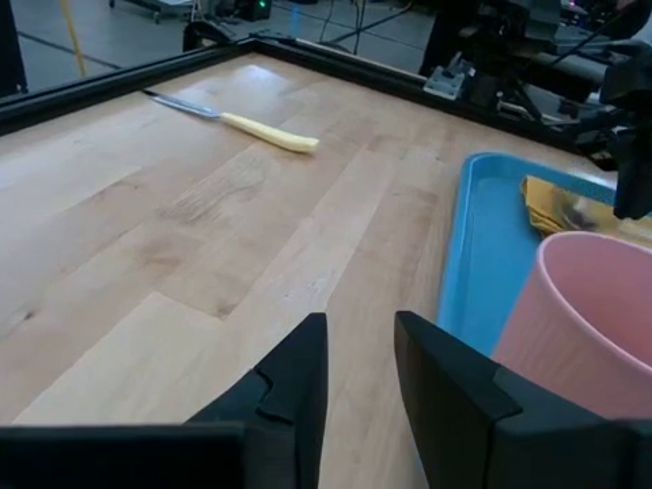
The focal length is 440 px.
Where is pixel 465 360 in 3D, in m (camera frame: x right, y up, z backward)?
(0.025, -0.021, -0.078)

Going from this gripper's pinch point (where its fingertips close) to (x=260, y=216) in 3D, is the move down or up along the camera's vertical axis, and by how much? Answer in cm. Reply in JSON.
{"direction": "up", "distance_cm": 4.2}

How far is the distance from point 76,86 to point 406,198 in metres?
0.34

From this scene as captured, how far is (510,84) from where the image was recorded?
0.66m

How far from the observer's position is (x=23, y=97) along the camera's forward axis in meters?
0.38

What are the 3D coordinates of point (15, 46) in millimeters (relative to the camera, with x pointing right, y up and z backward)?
(-1509, 961, -2092)

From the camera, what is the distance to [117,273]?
26.1cm

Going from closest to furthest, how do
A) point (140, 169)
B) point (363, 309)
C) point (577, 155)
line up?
1. point (363, 309)
2. point (140, 169)
3. point (577, 155)

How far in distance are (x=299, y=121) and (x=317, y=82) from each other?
0.17 metres

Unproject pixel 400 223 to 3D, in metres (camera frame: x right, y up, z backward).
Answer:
(0.063, 0.018, -0.377)

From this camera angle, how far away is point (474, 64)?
2.126ft

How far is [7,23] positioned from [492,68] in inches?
91.85

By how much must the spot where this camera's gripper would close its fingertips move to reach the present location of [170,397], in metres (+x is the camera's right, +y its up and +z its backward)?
(-0.081, -0.052, -0.095)

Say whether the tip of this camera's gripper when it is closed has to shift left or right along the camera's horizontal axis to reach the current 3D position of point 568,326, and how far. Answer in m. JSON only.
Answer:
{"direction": "right", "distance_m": 0.068}

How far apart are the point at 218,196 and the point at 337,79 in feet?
1.35

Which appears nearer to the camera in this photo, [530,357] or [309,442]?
[309,442]

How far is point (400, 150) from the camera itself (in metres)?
0.51

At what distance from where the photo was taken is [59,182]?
323mm

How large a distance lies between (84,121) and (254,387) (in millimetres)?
425

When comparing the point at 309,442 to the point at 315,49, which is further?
the point at 315,49

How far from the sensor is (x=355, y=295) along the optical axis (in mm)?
290

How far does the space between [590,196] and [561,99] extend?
0.47m

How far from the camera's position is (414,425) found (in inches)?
3.62

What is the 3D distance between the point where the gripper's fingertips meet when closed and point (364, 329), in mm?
162

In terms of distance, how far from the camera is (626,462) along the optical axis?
37 millimetres

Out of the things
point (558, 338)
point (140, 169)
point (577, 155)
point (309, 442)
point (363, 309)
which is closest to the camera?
point (309, 442)

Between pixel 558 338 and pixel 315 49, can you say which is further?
pixel 315 49
